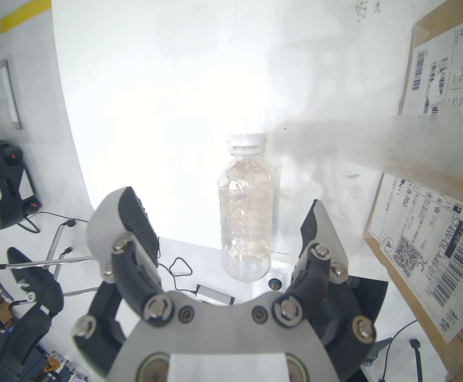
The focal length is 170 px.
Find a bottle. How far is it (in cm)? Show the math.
Location: (245, 185)
Endpoints: (220, 208), (272, 208)
Size in the image = 272 - 220 = 52 px
True size ≈ 6.4 cm
Distance from the camera = focal length * true size / size in the image = 170 * 6.4 / 52 = 20.9 cm
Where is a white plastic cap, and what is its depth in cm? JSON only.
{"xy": [238, 143], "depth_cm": 18.2}
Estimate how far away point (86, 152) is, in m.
0.291
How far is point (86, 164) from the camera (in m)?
0.301
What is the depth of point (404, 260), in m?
0.151
